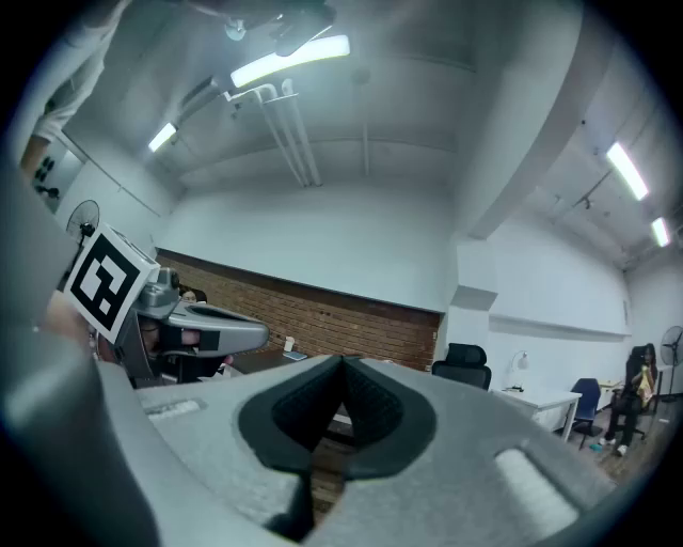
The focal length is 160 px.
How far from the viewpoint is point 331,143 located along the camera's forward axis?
5.896 feet

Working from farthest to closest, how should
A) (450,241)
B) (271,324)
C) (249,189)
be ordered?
(249,189)
(271,324)
(450,241)

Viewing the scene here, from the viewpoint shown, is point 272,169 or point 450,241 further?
point 272,169

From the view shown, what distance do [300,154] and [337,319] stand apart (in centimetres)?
210.3

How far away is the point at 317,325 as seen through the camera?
5.114 feet

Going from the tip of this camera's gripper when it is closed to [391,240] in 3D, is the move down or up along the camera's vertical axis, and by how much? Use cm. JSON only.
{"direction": "up", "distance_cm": 38.0}

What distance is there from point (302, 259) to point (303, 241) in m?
0.218

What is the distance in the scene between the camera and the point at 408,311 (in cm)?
148.2

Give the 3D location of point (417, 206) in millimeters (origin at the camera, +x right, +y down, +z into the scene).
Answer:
(904, -784, 1753)

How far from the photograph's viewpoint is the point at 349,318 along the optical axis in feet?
5.057

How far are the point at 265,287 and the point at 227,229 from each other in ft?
3.985

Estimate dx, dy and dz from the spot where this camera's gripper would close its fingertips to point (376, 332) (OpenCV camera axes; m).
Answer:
(0.327, 0.522, 1.350)

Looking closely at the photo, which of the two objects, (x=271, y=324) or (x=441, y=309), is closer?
(x=441, y=309)

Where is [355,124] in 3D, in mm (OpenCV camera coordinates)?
(160, -1745, 1509)

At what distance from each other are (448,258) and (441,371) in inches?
40.79

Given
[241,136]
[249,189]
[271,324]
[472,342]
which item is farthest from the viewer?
[249,189]

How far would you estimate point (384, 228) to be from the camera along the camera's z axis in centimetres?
170.1

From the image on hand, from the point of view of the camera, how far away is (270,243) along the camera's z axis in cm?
185.6

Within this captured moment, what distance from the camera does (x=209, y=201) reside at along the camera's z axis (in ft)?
8.360

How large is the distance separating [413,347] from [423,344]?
0.321 feet

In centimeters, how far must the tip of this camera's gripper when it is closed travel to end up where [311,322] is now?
157.3

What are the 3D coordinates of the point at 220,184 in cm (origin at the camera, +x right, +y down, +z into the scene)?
(-261.7, -188.5, 271.9)

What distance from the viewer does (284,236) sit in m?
1.862

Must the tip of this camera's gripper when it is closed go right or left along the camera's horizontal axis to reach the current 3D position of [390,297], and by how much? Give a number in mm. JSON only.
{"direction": "right", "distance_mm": 441}

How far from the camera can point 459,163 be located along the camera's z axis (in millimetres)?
1437

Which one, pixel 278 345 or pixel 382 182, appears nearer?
pixel 278 345

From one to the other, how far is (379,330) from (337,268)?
2.382ft
